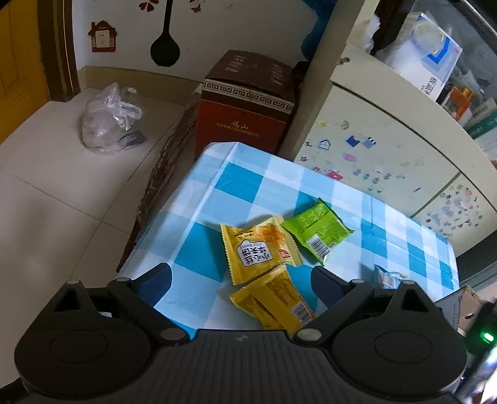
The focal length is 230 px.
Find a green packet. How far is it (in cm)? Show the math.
Position in the image: (317, 231)
Edges: (301, 212), (334, 246)
Span in pixels = √((334 - 301)² + (246 - 212)²) = 47 px
True span ≈ 5.9 cm
Distance from the camera = focal length · true span / span in pixels = 230 · 5.9 / 47 = 28.9 cm
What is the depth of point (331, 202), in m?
0.33
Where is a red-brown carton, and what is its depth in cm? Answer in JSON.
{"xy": [245, 103], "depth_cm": 47.3}
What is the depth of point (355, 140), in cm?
29.2
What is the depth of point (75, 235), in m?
0.48
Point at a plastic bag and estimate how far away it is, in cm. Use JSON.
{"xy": [109, 120], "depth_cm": 53.6}
